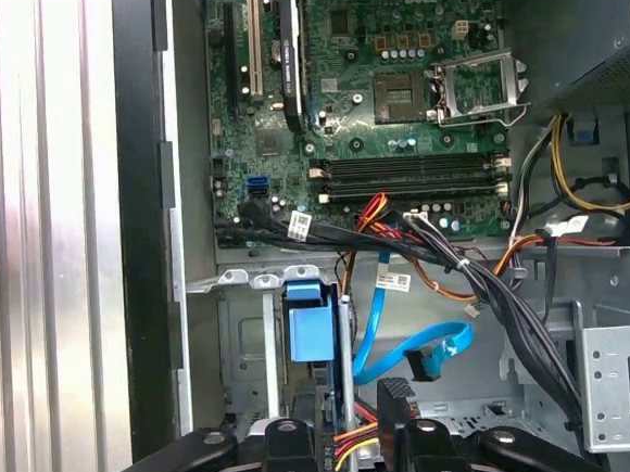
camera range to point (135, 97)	20 cm.
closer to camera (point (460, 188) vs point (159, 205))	Point (159, 205).
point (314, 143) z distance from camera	36 cm.
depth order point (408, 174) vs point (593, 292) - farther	Point (408, 174).
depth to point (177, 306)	20 cm.
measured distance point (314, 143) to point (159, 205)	18 cm.
